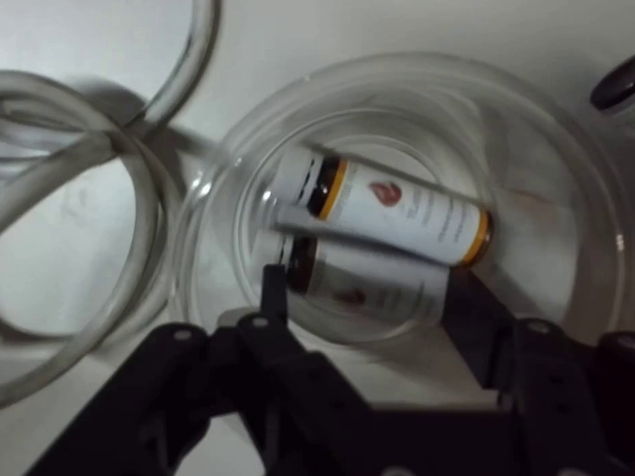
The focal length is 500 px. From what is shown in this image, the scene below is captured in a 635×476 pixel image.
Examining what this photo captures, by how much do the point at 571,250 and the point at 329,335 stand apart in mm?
100

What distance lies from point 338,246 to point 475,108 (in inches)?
2.93

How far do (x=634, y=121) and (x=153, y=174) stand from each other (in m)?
0.170

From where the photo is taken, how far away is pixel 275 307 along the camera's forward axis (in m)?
0.134

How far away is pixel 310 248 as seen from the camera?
0.179m

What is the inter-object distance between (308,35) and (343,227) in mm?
74

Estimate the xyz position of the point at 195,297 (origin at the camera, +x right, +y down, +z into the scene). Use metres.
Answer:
(-0.050, 0.024, 0.201)

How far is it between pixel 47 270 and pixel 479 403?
191mm

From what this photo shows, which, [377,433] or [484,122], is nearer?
[377,433]

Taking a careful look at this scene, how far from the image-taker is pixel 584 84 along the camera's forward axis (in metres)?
0.195

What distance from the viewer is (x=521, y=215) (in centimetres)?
19.9

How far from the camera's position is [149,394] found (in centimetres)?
9.3

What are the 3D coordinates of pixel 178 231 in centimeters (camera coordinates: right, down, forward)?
(-5.5, -0.2, 19.3)

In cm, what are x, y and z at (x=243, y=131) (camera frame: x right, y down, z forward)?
(-2.9, -4.2, 19.2)

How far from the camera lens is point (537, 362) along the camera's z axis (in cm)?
10.5

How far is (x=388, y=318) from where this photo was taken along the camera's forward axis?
187 millimetres

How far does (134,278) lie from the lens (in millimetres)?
193

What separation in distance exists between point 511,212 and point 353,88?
0.077 meters

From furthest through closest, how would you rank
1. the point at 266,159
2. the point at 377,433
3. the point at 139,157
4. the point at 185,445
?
the point at 266,159 → the point at 139,157 → the point at 185,445 → the point at 377,433

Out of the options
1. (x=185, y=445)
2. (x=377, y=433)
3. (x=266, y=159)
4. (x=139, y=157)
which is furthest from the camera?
(x=266, y=159)

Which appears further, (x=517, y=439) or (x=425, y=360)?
(x=425, y=360)

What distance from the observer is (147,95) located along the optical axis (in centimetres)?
18.8
